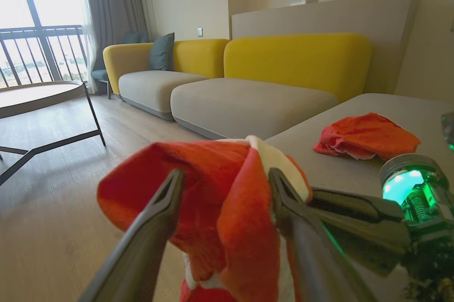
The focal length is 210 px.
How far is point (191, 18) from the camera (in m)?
2.495
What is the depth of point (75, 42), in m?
2.879
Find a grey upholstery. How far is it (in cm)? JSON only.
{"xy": [229, 108], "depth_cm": 120.5}
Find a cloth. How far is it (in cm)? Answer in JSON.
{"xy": [363, 136], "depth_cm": 46.9}
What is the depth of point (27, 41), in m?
2.506
